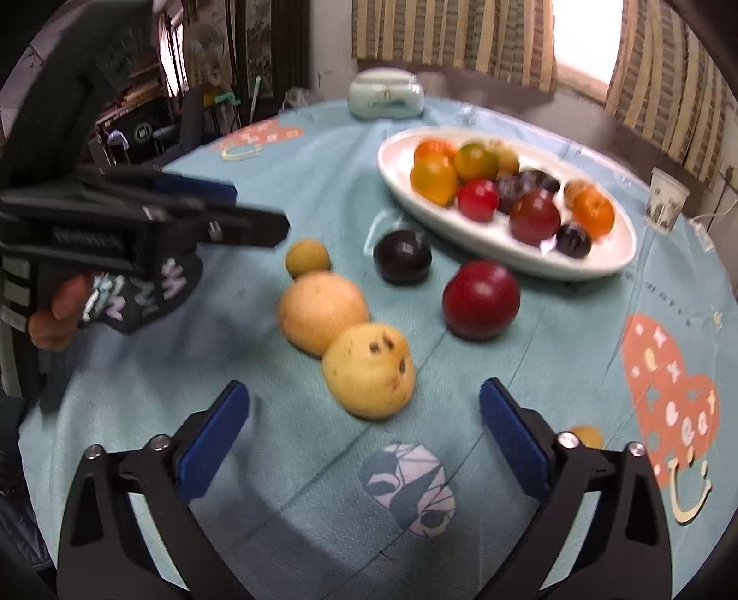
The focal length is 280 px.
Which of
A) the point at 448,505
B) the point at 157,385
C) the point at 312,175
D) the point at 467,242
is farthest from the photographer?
the point at 312,175

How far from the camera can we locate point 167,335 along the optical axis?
0.144 metres

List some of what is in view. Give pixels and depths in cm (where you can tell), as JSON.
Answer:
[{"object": "dark plum", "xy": [401, 256], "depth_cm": 15.8}, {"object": "larger pale orange fruit", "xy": [321, 314], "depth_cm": 12.5}, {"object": "red plum", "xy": [480, 300], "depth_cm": 12.5}, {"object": "spotted yellow fruit", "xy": [369, 369], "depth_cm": 10.3}, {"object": "small yellow fruit", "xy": [586, 436]}]

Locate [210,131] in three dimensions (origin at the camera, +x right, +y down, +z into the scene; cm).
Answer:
(-154.7, -169.4, 213.8)

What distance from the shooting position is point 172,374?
128 mm

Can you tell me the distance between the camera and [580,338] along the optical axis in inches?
5.37

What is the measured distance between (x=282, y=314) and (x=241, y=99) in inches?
77.08

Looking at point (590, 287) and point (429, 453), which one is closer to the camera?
point (429, 453)

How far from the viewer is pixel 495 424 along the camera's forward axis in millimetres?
94

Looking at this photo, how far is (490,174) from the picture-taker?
19.2cm

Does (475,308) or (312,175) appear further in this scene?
(312,175)

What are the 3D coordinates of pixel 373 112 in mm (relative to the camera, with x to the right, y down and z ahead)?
(13, -311, 394)

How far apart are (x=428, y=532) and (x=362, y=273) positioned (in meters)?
0.147

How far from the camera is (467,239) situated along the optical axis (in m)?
0.159

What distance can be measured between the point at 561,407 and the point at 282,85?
5.667 feet

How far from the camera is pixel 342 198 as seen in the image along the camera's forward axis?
0.750 feet

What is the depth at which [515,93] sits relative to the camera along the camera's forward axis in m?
0.722

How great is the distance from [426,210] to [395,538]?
0.174m
